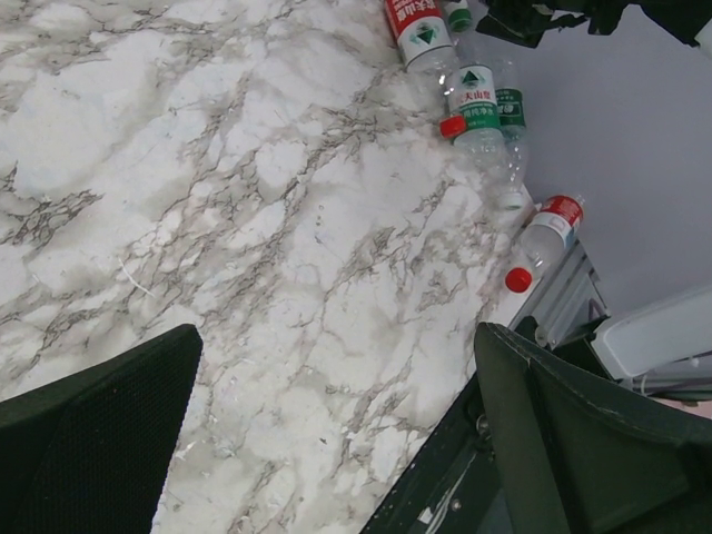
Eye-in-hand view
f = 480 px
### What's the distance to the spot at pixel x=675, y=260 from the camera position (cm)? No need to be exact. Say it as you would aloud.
seventy-two centimetres

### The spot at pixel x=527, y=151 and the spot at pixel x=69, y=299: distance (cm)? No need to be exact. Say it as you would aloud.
sixty-seven centimetres

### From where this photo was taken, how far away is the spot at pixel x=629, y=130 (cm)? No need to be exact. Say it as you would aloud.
sixty-seven centimetres

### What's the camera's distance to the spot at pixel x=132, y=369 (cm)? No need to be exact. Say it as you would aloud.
ten centimetres

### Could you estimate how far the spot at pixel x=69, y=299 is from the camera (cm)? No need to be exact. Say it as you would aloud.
thirty-five centimetres

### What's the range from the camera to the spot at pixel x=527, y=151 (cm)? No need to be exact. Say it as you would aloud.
seventy-six centimetres

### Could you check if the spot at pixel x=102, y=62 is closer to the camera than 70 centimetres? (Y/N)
Y

